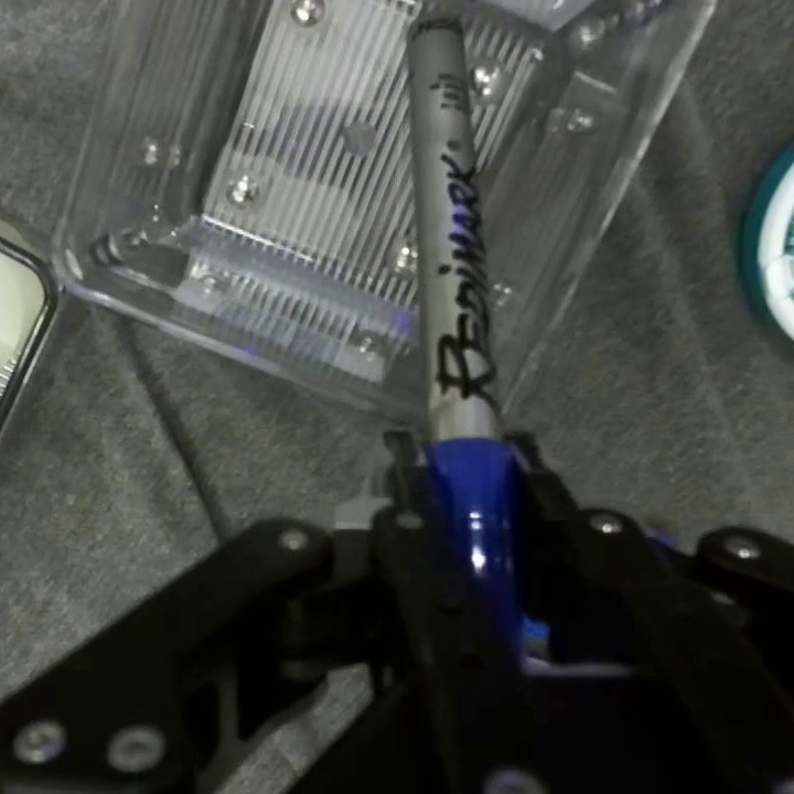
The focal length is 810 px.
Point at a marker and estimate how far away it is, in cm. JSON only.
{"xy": [470, 459], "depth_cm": 15.1}
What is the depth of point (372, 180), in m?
0.244
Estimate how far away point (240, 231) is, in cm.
25.2
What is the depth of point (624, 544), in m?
0.122
